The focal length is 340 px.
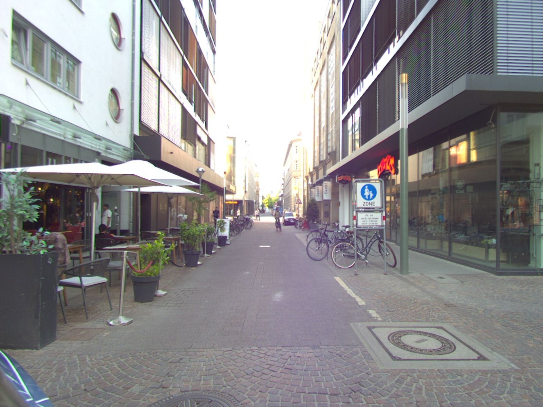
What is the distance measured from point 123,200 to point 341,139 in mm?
14668

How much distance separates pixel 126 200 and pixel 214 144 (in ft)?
70.7

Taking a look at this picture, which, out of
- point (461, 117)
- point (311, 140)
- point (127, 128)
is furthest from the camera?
point (311, 140)

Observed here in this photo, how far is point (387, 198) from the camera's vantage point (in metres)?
7.69

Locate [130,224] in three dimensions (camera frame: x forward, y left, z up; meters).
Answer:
(14.62, 5.98, -0.87)

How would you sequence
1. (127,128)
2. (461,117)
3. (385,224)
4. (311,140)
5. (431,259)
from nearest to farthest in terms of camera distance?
1. (385,224)
2. (461,117)
3. (431,259)
4. (127,128)
5. (311,140)

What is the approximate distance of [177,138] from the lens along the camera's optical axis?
70.9ft

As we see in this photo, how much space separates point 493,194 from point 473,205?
12.8m

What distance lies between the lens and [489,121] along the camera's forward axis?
9087 mm

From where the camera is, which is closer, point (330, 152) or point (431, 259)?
point (431, 259)

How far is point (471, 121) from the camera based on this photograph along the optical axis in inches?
354

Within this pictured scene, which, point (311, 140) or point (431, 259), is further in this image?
point (311, 140)

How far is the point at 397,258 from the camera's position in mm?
10067

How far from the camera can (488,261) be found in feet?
25.8

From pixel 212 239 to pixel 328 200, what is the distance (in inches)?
639

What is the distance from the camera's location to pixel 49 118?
945 cm

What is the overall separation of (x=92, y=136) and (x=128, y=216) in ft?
13.2

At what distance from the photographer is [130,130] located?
1482 centimetres

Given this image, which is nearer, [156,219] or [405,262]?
[405,262]

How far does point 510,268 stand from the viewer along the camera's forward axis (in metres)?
7.40

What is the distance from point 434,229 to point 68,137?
12760 millimetres

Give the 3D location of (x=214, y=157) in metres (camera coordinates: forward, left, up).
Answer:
(35.37, 5.91, 4.63)

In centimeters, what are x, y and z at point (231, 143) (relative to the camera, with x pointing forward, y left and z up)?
(7162, 837, 1237)
